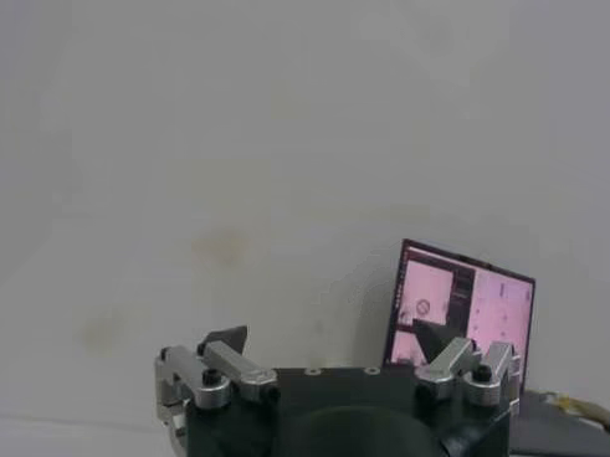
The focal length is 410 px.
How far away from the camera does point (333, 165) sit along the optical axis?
2.636 feet

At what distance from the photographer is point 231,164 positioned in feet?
2.421

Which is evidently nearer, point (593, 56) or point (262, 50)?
point (262, 50)

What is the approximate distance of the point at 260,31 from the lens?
754 millimetres

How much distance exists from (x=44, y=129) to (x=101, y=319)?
312mm

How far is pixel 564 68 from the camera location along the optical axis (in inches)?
39.48

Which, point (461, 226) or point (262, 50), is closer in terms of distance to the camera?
point (262, 50)

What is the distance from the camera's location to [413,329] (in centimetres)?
75.8

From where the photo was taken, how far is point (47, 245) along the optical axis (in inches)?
25.29

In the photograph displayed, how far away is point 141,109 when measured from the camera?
0.689m

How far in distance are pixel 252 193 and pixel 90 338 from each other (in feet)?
1.174

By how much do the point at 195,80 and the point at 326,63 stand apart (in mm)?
252

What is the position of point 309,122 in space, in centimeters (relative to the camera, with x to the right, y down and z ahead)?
(1.0, -20.3, 78.8)

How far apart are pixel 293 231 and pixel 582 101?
32.91 inches

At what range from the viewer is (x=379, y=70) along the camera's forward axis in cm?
83.7

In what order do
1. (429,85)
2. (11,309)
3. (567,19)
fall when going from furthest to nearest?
(567,19)
(429,85)
(11,309)

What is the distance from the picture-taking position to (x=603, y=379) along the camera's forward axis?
1.053m

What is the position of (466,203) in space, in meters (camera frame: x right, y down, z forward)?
(0.363, -0.057, 0.912)

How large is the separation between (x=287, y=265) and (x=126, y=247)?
280 millimetres

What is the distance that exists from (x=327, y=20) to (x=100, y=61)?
41.7 centimetres

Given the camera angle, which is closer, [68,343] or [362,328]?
[68,343]

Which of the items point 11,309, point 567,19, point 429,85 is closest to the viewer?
point 11,309

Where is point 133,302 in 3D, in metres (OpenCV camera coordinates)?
(-0.283, 0.122, 0.677)
